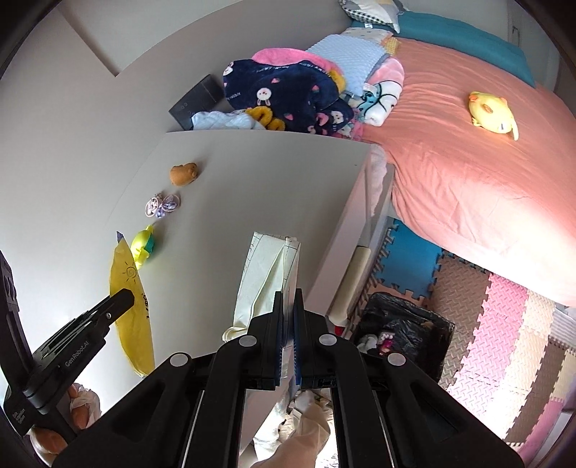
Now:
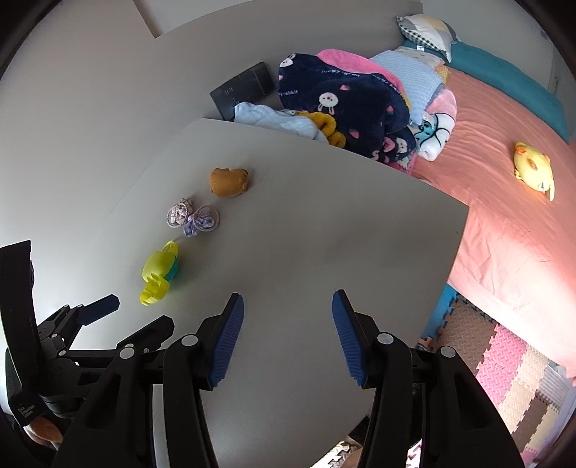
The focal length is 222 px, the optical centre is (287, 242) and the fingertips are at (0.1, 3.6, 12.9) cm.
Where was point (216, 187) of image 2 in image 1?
[175, 179]
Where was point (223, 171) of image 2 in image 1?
[178, 167]
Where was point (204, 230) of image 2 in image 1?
[169, 210]
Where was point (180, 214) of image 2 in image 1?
[153, 206]
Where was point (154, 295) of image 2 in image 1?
[137, 260]
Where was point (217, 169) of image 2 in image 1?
[174, 166]
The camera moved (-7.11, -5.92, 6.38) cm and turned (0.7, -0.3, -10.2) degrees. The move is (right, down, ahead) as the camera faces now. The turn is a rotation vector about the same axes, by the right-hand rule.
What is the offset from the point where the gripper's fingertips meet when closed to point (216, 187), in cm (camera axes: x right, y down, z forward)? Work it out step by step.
In image 1: (175, 179)
Lens distortion: too large to triangulate
Depth ≈ 23.5 cm
Right of the camera ≈ -8.0 cm
Down from the camera ≈ -6.2 cm
Offset = (right, down, depth) - fingertips = (-8.0, -6.2, 23.5) - (0.1, 3.6, 12.9) = (-8.1, -9.8, 10.6) cm
Would the fingertips close on that exact spot? no
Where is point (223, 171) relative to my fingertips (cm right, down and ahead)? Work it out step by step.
In image 1: (178, 167)
Lens distortion: too large to triangulate
Depth ≈ 23.7 cm
Right of the camera ≈ -7.4 cm
Down from the camera ≈ -8.1 cm
Offset = (right, down, depth) - fingertips = (-7.4, -8.1, 23.7) - (0.1, 3.6, 12.9) = (-7.5, -11.7, 10.8) cm
Would the fingertips close on that exact spot? no
